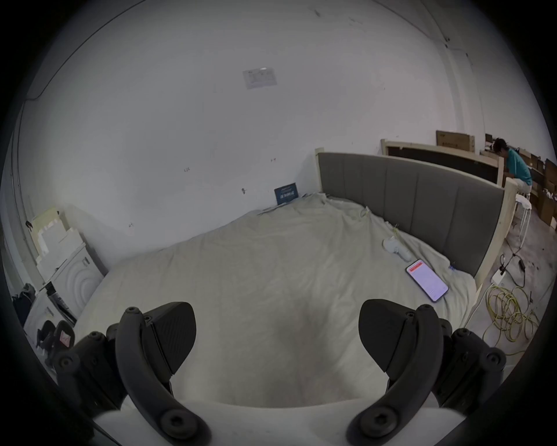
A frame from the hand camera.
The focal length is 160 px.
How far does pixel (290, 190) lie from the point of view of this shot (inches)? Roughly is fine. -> The depth of pixel (290, 190) is 50 inches.
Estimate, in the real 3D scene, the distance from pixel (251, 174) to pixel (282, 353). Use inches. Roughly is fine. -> Straight-line distance, pixel (251, 174) to pixel (282, 353): 42 inches.
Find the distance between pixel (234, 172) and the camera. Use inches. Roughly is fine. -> The camera depth at pixel (234, 172) is 43 inches.
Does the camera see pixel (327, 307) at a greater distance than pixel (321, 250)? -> no
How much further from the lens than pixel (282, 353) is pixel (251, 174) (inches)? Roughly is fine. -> The additional distance from the camera to pixel (251, 174), beyond pixel (282, 353), is 32 inches.
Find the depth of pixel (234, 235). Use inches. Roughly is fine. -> The camera depth at pixel (234, 235) is 37 inches.
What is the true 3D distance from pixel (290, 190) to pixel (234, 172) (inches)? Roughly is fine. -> Pixel (290, 190) and pixel (234, 172) sit about 18 inches from each other.
